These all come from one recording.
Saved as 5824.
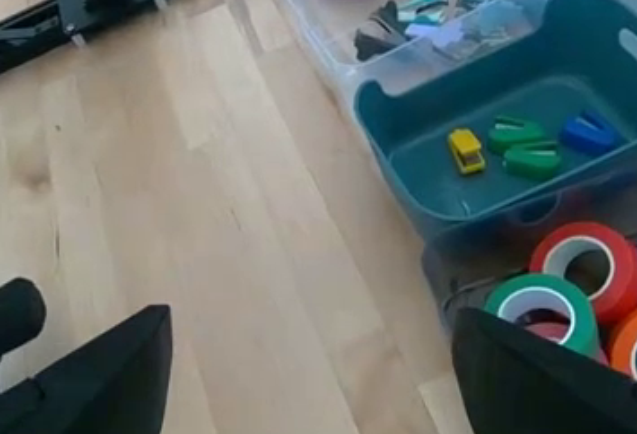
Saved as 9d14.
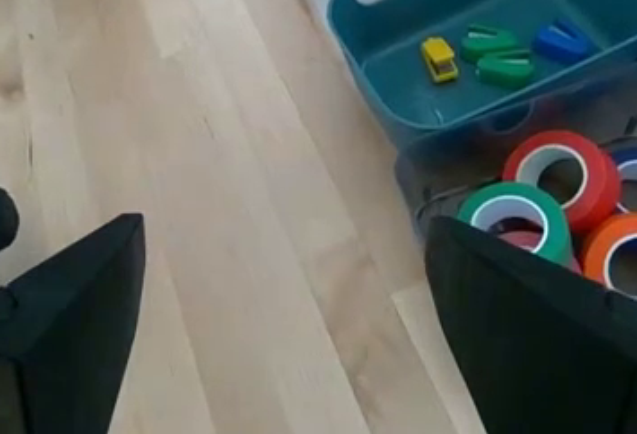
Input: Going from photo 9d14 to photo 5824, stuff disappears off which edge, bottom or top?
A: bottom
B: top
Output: A: bottom
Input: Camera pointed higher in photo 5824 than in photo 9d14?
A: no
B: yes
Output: B: yes
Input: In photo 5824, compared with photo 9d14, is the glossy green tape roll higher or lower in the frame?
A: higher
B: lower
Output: B: lower
